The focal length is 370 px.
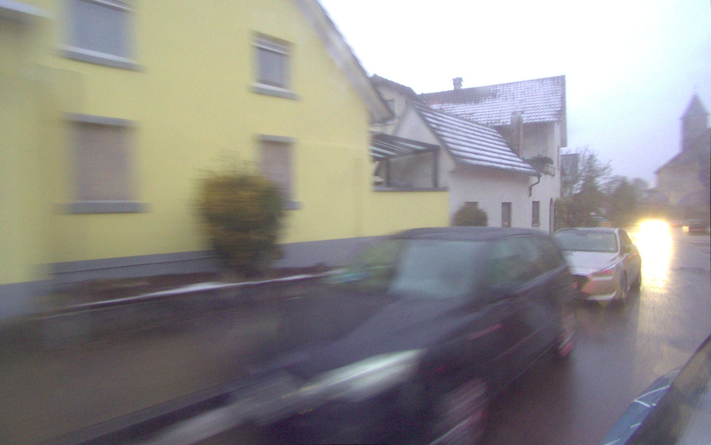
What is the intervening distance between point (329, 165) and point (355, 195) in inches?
45.6

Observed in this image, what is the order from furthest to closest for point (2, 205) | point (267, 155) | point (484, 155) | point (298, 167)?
point (484, 155) > point (298, 167) > point (267, 155) > point (2, 205)

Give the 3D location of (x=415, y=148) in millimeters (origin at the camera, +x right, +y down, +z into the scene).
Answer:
(2236, -2308, 12743)

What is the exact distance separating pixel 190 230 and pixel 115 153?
197 centimetres

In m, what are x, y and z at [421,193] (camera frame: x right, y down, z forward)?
(2.22, -0.75, 11.55)

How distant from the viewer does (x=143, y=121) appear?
23.6ft

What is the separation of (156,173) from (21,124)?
274cm

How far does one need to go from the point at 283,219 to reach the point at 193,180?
2162 millimetres

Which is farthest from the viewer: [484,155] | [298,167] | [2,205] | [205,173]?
[484,155]

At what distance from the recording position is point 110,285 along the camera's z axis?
18.3 feet

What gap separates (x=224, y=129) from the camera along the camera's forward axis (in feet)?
26.9

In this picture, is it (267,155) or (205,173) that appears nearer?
(205,173)

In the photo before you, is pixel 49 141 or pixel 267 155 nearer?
pixel 49 141

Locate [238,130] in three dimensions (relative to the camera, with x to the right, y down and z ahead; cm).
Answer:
(-257, -193, 839)

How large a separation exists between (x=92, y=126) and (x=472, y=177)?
1100cm

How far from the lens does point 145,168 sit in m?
7.27

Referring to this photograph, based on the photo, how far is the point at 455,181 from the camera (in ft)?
40.0

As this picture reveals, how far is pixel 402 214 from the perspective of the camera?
37.2ft

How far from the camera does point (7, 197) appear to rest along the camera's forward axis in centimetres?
464

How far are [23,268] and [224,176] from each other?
322 cm

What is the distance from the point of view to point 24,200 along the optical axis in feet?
15.6

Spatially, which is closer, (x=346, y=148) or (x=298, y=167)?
(x=298, y=167)

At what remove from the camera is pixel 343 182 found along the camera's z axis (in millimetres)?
10223
